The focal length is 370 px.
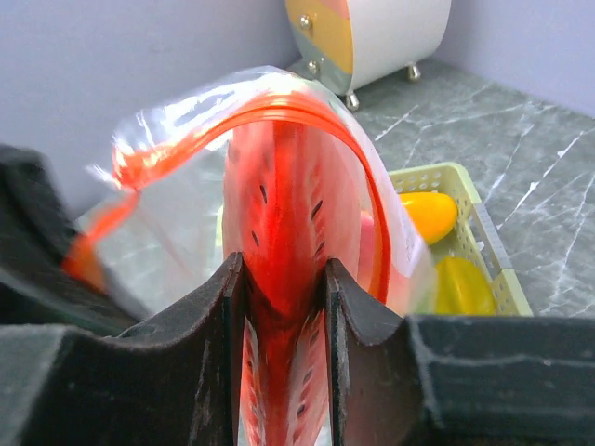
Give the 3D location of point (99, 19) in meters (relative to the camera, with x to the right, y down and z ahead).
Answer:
(-0.287, -0.280, 0.505)

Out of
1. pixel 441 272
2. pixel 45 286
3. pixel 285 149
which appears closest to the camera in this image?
pixel 285 149

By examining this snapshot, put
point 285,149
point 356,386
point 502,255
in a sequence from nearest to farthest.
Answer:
point 356,386, point 285,149, point 502,255

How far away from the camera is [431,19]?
20.51 inches

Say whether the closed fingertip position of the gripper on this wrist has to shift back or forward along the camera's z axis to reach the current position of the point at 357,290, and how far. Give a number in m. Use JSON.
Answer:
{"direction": "back", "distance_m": 0.041}

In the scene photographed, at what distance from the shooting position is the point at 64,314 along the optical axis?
145 mm

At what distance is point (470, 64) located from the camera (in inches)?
24.43

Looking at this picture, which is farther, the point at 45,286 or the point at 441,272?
the point at 441,272

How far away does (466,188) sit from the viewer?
39.9cm

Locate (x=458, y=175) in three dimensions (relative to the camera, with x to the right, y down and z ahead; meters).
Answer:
(0.174, -0.051, 0.411)

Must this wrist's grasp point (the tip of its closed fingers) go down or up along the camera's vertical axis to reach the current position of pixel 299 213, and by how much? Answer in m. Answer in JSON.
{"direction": "up", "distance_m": 0.019}

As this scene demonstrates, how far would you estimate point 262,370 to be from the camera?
0.420ft

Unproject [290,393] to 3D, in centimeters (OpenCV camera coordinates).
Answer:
(-0.5, 6.2, 13.1)

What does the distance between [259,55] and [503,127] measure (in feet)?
1.518

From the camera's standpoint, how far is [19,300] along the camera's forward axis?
5.67 inches

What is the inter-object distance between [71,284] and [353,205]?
0.118m

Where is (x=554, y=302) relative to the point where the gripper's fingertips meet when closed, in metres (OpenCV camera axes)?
(0.275, 0.073, 0.244)

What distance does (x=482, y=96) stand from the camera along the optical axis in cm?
59.3

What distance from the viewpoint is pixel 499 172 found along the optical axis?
50.3cm

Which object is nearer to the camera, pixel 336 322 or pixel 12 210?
pixel 336 322

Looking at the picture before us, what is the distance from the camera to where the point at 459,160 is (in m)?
0.527

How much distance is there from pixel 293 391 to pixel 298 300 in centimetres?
3.8

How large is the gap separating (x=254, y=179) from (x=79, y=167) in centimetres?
60.8

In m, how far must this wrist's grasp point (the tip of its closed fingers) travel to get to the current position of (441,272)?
0.287

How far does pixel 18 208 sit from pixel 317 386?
0.451 ft

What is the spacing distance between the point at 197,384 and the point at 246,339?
0.195 feet

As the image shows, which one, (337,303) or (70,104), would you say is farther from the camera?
(70,104)
